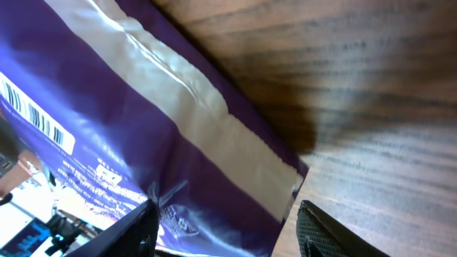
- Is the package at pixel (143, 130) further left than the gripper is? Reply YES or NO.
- YES.
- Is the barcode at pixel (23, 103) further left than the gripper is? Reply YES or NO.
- YES.
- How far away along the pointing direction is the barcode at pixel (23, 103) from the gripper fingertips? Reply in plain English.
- The approach depth from the fingertips to the barcode at pixel (23, 103) is about 1.0 centimeters.
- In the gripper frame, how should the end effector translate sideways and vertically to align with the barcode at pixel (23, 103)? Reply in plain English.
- The in-plane displacement from the gripper axis to the barcode at pixel (23, 103) amounts to 7.7 centimeters left and 4.3 centimeters up.
